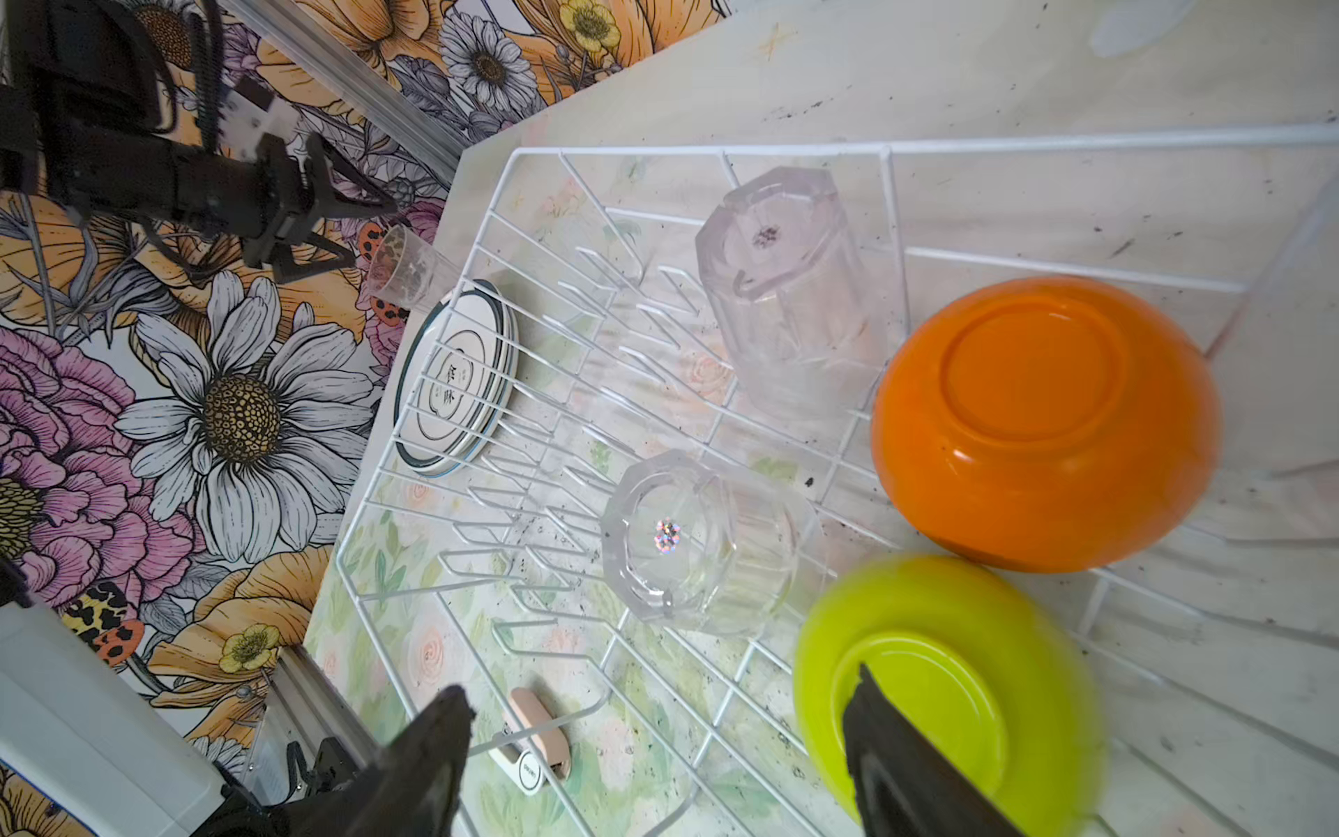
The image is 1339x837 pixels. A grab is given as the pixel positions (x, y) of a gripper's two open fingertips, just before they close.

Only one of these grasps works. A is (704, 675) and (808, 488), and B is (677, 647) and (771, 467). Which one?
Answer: B

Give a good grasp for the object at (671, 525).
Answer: [[682, 652], [718, 442]]

